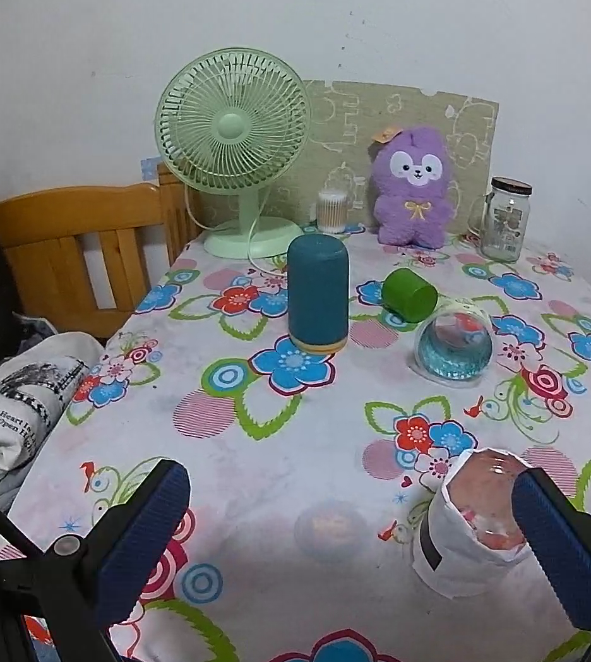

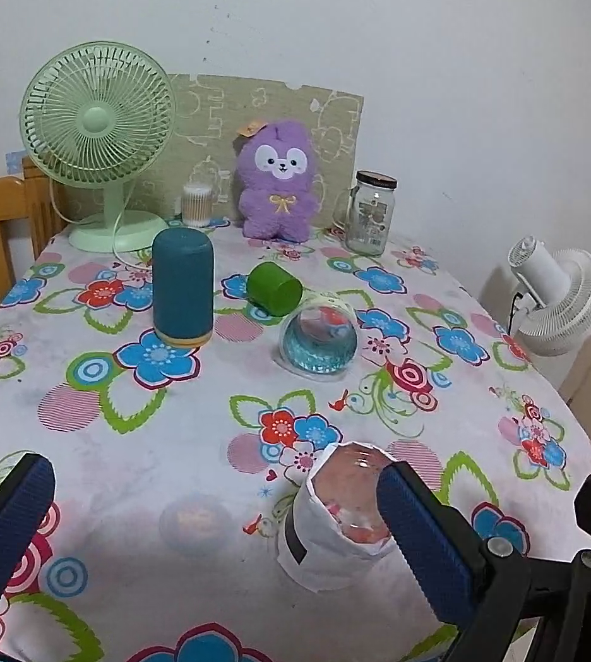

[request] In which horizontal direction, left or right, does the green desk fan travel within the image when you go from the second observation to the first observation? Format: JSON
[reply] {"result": "right"}
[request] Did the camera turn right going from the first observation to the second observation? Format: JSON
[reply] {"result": "yes"}
